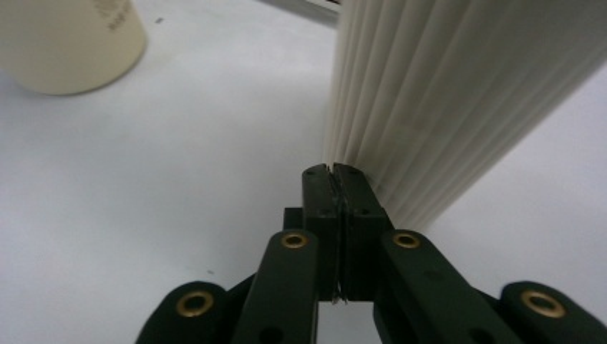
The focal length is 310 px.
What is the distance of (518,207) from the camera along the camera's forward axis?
146 millimetres

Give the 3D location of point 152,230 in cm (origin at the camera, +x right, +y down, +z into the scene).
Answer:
(-6.8, 2.6, 13.9)

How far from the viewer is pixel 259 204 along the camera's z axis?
0.146 m

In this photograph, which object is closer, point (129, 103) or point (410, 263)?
point (410, 263)

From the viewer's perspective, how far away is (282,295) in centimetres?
5.6

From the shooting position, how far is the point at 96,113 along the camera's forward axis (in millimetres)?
171

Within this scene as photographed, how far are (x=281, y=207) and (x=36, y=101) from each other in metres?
0.156

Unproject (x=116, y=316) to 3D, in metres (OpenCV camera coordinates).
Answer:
(-0.074, 0.057, 0.122)

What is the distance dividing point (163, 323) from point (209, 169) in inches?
4.26

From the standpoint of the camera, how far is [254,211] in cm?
14.4

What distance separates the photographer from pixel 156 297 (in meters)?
0.126

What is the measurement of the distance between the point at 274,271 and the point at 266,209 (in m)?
0.083

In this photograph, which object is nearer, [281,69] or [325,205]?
[325,205]

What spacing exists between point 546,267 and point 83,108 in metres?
0.243

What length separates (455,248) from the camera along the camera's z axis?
13.6cm

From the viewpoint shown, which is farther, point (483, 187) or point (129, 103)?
point (129, 103)

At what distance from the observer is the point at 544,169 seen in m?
0.156

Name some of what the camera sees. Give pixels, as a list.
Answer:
- ribbed cream bottle (460,93)
